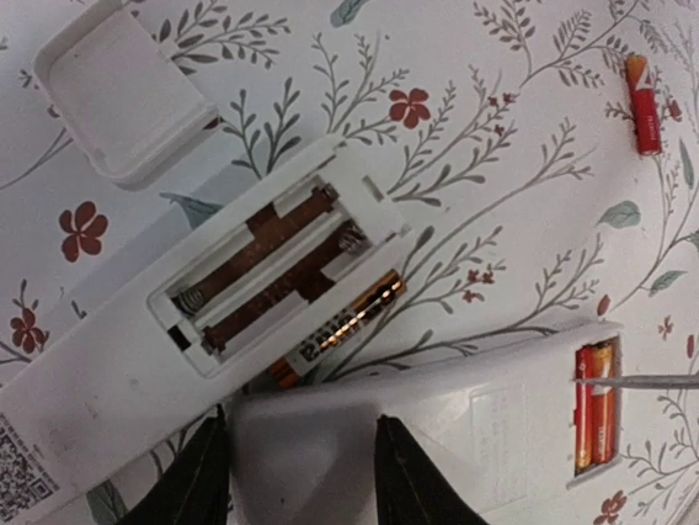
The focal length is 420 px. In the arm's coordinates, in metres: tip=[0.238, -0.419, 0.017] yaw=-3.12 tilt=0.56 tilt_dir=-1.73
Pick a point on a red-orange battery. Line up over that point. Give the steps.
Red-orange battery: at (640, 78)
Spot straight below the gripper: (302, 436)
Error right in the picture ≈ 0.140 m
Error up in the picture ≈ 0.114 m
Picture right, in the arm's axes = (cos(yaw), sin(yaw)) = (cos(-3.12), sin(-3.12)) = (-1.000, -0.022)
Picture up, in the arm's axes = (-sin(yaw), cos(yaw)) = (0.022, -1.000)
Move = error right × picture right + error up × picture up = 0.140 × (-1.000, -0.022) + 0.114 × (0.022, -1.000) = (-0.137, -0.117) m
Goal = tip + move = (0.238, -0.419) + (-0.137, -0.117) = (0.101, -0.536) m
Distance to move = √((-0.137)² + (-0.117)²) = 0.180 m
Already lined up (within 0.02 m)? 0.180 ≥ 0.02, so no
